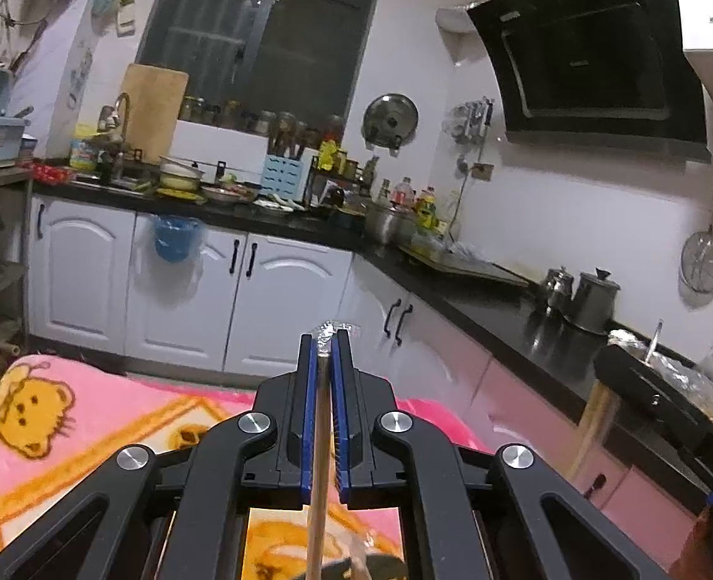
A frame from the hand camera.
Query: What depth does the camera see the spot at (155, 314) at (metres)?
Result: 1.30 m
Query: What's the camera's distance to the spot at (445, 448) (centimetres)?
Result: 7 cm
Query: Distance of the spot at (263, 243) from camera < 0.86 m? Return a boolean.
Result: False
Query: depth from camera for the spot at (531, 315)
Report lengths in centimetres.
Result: 98 cm
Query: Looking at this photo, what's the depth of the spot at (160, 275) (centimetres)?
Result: 125 cm
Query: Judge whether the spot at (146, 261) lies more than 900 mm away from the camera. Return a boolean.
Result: True
